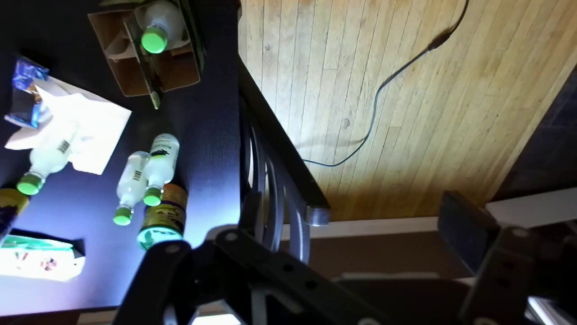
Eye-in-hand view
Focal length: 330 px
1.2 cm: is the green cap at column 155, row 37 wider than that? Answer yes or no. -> yes
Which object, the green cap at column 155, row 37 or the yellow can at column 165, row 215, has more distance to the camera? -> the yellow can
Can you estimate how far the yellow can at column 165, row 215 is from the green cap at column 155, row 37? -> about 37.6 cm
